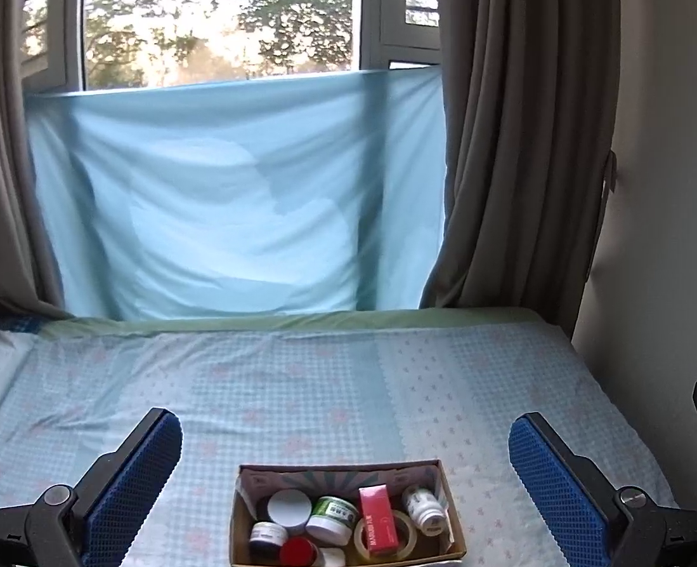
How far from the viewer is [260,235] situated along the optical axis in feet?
3.802

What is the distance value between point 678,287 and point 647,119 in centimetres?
43.3

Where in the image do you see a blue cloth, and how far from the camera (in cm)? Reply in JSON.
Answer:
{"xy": [233, 193], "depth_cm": 108.3}

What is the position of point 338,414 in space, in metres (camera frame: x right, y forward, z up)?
(-0.020, 0.748, -0.259)

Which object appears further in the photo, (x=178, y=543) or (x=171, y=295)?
(x=171, y=295)

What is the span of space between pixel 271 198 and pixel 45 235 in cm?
76.4

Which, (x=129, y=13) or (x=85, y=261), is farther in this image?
(x=85, y=261)

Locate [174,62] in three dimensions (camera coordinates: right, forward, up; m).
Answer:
(-0.493, 0.910, 0.638)

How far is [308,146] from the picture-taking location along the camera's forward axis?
103.8cm

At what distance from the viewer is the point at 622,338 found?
0.879 meters

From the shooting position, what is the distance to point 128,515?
0.244ft

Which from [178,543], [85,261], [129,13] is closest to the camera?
[178,543]

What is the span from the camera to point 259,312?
1.309 meters

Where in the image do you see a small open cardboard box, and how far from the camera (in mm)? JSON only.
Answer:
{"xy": [446, 498], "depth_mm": 500}

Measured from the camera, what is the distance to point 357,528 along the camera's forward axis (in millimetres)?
503

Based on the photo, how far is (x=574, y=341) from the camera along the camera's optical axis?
3.632ft

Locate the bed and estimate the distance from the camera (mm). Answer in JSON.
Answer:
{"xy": [347, 384], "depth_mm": 824}

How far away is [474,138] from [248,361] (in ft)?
2.423

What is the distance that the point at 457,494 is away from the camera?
0.586m

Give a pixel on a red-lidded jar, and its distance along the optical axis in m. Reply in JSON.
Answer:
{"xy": [298, 552], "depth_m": 0.449}

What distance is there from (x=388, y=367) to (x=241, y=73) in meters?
0.876

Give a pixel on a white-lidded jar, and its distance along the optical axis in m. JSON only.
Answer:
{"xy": [288, 509], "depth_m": 0.523}

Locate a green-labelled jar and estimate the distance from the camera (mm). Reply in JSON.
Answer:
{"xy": [333, 515], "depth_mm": 497}
